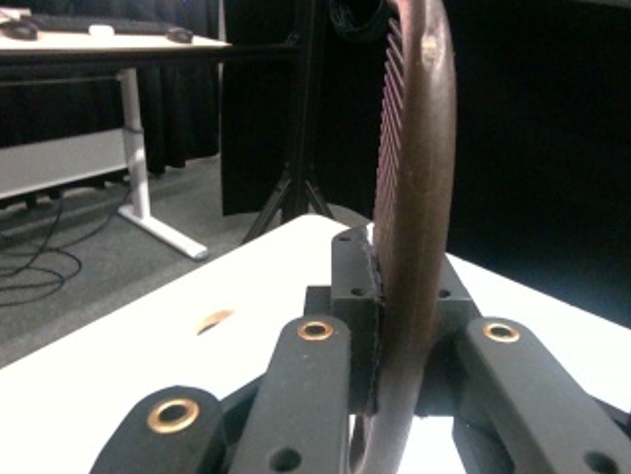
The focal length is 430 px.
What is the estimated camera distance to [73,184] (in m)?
1.878

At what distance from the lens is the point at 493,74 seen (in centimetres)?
114.4

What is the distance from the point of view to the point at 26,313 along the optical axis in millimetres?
1291

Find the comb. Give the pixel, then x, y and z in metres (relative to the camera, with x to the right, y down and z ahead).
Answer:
(415, 149), at (0.014, -0.013, 0.060)

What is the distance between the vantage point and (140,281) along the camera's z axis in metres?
1.460

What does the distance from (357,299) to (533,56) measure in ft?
4.032

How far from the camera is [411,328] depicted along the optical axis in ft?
0.227

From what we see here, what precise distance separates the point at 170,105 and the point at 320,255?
1.835 m

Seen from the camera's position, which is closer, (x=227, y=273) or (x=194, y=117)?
(x=227, y=273)

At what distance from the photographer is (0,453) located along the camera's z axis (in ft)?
0.924

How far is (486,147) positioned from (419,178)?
1294 millimetres

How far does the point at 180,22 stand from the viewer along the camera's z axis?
1.911m

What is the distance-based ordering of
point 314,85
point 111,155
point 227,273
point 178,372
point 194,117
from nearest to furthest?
point 178,372 → point 227,273 → point 314,85 → point 111,155 → point 194,117

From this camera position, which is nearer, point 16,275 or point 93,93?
point 16,275

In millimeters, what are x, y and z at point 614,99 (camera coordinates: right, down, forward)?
(734, -337, 997)

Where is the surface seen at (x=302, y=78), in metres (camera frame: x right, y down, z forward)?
(-0.039, -0.512, 1.383)

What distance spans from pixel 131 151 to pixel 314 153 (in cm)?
67.4

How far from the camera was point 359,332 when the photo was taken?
3.21 inches
